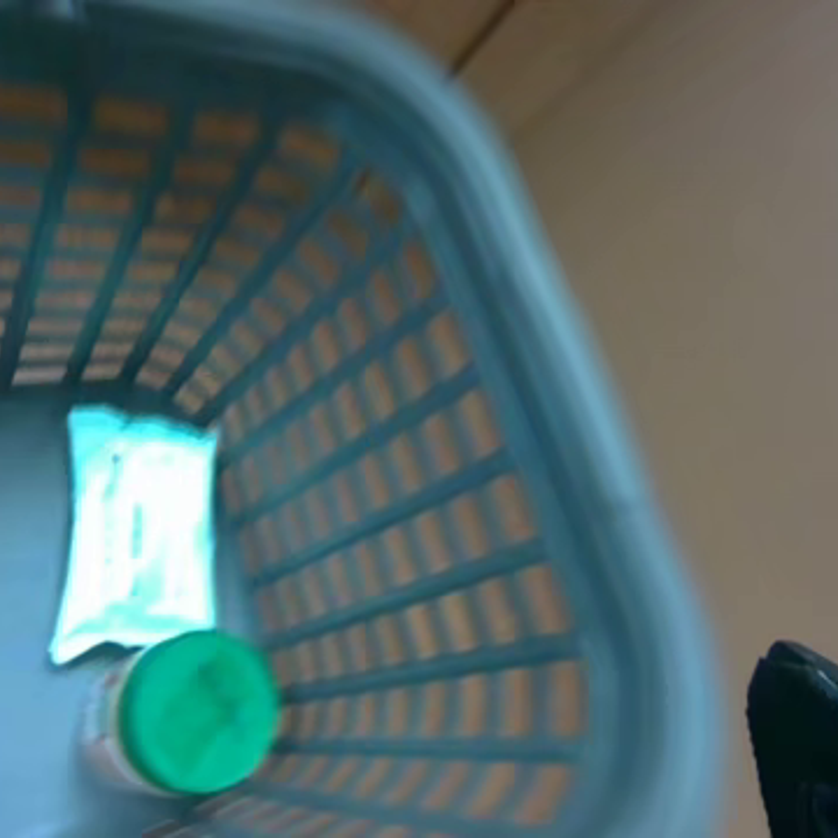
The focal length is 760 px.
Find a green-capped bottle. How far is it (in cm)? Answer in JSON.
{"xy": [194, 713], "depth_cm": 32.2}
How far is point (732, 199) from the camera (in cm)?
51.4
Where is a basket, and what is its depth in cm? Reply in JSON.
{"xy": [513, 285], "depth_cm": 27.9}
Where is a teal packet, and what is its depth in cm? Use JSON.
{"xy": [138, 534], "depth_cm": 39.2}
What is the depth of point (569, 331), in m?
0.276
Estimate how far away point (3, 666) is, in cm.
36.2
